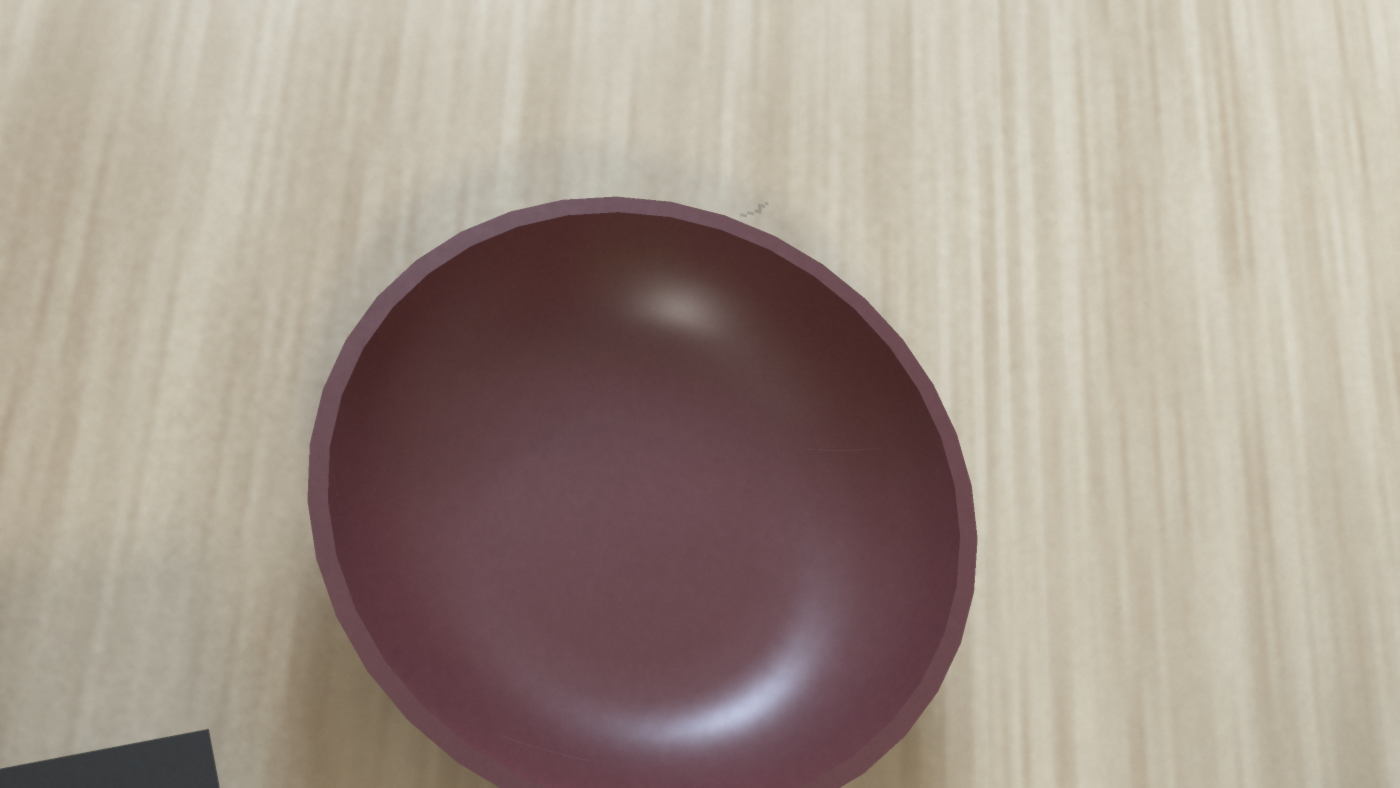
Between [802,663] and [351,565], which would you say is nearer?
[351,565]

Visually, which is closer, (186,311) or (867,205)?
(186,311)

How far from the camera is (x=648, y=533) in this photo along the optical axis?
0.337 m

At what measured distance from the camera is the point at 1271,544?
1.222 feet

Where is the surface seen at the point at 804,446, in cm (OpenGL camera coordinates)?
(1.8, -0.9, -34.9)

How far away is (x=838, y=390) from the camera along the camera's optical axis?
349mm

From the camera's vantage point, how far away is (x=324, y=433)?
31.1cm

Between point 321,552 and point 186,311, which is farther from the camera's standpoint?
point 186,311

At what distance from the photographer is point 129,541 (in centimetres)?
31.9

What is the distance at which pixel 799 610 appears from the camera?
0.338 metres

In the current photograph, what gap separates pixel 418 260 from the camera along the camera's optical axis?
0.328 metres

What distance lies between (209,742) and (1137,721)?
0.532 ft

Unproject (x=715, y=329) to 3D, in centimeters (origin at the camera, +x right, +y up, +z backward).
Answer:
(0.3, 1.1, -35.1)

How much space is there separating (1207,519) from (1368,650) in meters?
0.036

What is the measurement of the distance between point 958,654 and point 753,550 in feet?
0.130

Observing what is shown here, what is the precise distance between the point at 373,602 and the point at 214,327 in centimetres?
6.0

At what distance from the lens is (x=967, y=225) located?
386 mm
